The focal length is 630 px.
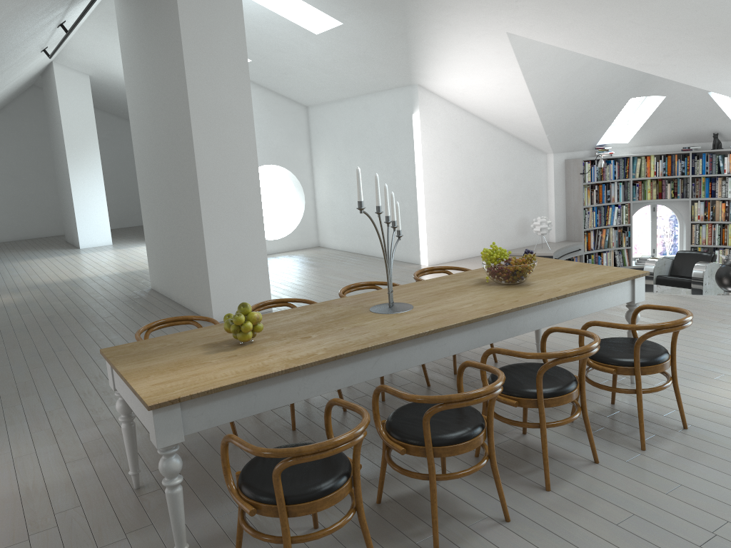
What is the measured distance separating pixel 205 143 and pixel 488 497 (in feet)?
15.9

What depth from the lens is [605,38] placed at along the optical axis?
20.4 ft

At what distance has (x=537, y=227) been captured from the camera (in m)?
9.90

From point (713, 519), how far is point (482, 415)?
111 centimetres

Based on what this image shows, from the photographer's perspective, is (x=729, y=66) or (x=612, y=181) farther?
(x=612, y=181)

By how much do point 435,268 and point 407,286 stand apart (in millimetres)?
1053

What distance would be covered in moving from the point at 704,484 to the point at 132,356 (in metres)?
2.92

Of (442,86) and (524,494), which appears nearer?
(524,494)

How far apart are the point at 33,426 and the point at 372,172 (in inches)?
265

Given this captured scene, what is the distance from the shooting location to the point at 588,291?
13.0 ft

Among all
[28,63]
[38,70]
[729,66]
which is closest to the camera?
[729,66]

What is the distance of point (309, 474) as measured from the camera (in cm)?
251

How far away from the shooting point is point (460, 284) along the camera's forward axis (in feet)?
14.2

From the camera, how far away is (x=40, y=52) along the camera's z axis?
9.74 meters

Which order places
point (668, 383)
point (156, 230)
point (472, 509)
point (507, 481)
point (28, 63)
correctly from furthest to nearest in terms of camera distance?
point (28, 63) → point (156, 230) → point (668, 383) → point (507, 481) → point (472, 509)

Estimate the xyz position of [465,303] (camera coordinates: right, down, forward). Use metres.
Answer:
(0.60, 0.29, 3.79)

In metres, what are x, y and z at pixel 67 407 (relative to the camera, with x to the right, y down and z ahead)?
(-2.25, 1.15, 4.77)

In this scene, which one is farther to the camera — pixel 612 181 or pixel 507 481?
pixel 612 181

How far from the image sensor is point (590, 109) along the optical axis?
927 cm

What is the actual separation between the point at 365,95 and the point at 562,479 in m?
7.78

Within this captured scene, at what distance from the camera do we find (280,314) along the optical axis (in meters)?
3.85

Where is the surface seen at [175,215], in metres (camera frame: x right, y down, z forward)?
(-2.28, -0.47, 7.59)

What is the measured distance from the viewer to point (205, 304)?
23.2 ft
